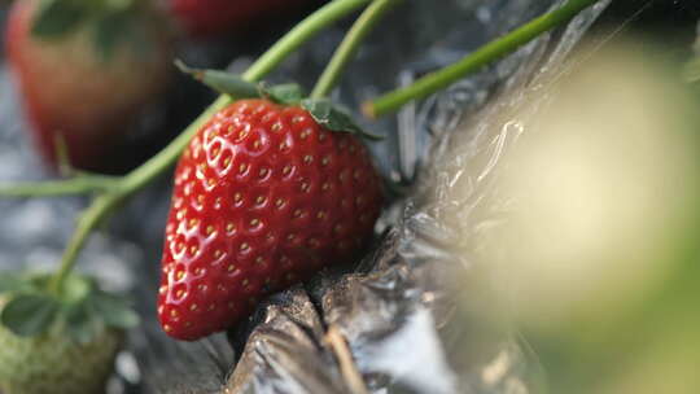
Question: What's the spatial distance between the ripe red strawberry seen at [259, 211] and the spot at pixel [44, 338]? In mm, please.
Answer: 54 mm

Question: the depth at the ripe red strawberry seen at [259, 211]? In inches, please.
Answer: 7.7 in

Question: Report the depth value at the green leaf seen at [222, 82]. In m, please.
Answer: 0.202 m

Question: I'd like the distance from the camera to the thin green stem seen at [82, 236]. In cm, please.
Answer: 22.8 cm

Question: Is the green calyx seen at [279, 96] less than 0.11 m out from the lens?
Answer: No

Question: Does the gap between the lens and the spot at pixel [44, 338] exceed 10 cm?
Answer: Yes

